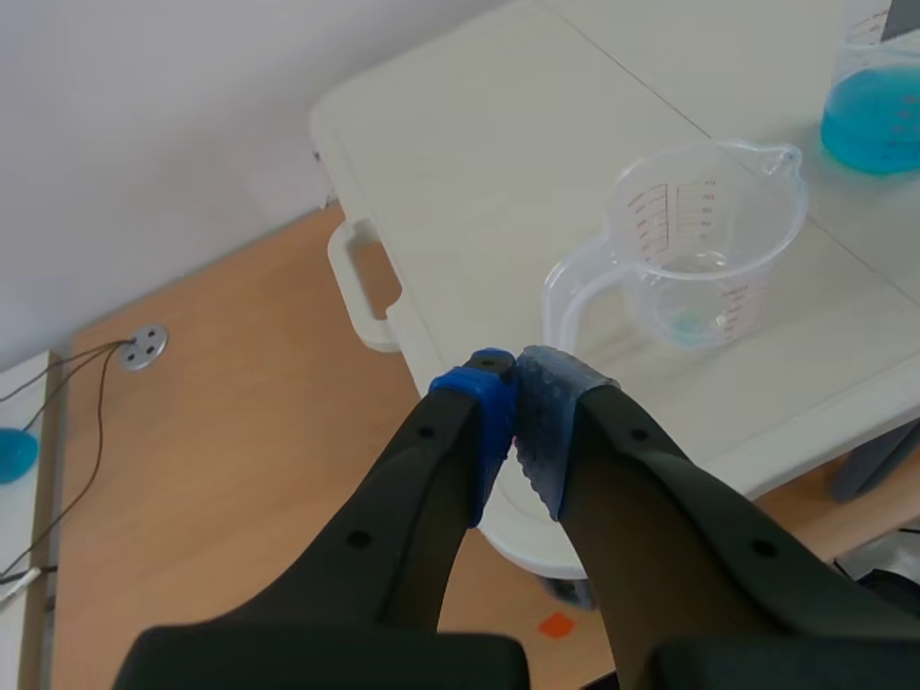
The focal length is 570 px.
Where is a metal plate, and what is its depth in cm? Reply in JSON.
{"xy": [148, 345], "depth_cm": 77.3}
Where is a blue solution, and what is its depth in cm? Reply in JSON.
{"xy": [870, 128], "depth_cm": 33.6}
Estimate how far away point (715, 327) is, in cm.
31.5
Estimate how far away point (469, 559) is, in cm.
50.5
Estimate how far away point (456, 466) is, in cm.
9.2
